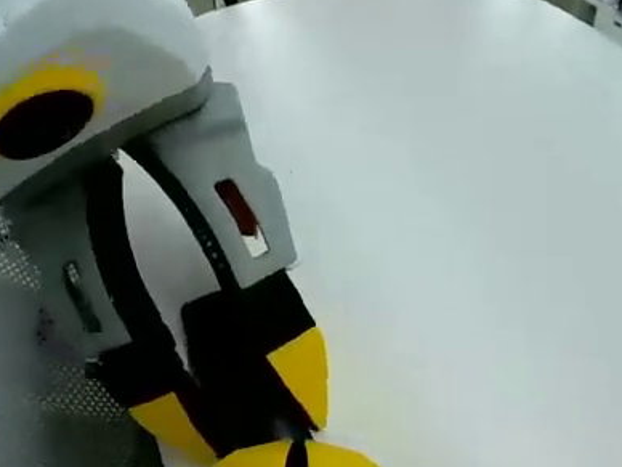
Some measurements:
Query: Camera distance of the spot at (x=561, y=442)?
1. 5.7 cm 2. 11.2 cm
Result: 2
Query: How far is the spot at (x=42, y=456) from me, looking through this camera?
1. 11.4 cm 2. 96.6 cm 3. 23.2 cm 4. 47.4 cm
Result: 1
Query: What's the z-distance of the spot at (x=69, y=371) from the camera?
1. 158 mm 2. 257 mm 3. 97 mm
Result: 1
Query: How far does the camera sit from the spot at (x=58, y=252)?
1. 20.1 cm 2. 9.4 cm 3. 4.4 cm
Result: 2
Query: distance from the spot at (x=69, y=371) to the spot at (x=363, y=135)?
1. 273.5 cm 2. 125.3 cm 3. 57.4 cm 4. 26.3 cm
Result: 4
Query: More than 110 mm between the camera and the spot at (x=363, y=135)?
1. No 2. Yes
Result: 2
